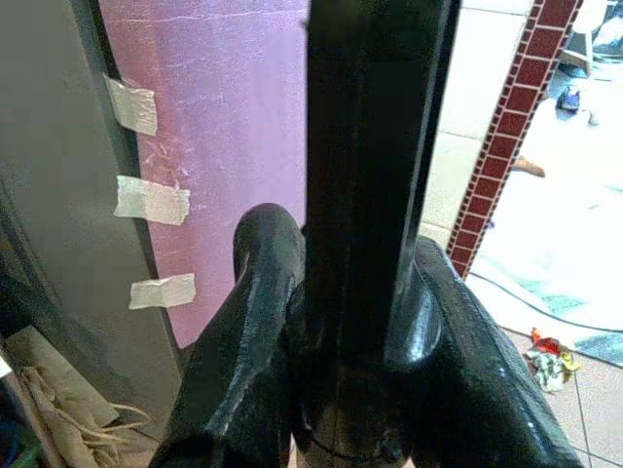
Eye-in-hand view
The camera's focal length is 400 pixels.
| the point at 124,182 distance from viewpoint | 322 millimetres. |
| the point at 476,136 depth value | 847 millimetres. |
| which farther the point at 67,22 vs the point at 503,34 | The point at 503,34. |
